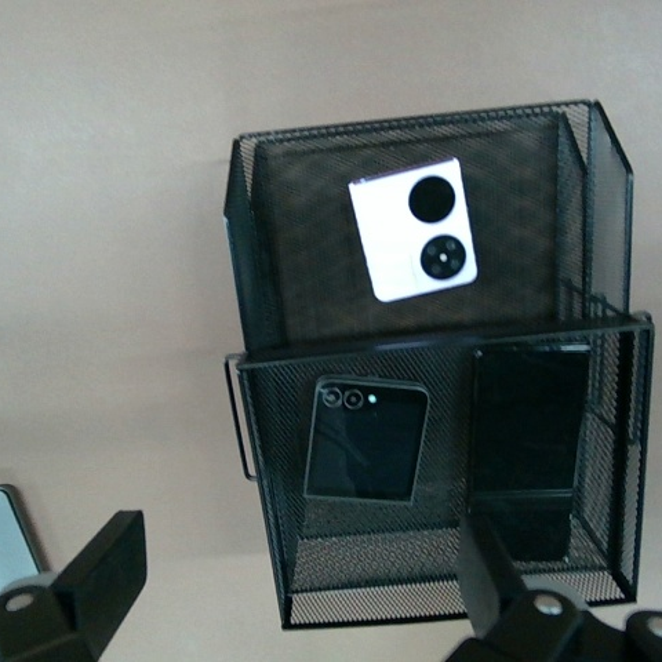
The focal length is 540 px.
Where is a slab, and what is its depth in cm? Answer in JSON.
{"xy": [526, 442], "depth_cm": 34.6}
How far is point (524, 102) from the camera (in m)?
0.416
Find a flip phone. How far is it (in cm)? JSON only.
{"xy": [366, 439], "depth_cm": 34.6}
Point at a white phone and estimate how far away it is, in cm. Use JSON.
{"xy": [415, 229], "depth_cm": 42.2}
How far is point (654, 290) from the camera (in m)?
0.454
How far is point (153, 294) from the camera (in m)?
0.461
